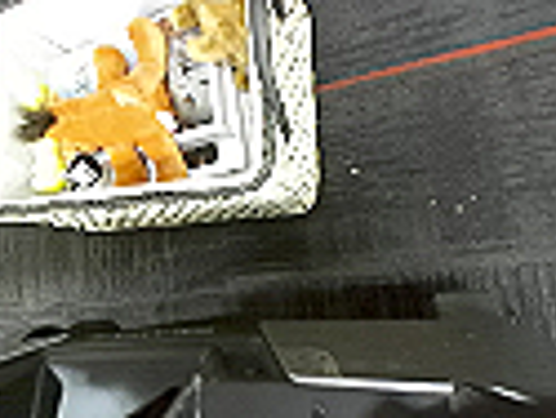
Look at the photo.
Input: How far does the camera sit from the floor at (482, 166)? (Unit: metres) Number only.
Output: 0.450
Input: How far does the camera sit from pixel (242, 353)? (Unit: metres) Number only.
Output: 0.296
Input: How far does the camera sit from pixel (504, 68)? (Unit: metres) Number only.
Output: 0.452
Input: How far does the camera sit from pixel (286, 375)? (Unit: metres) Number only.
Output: 0.240
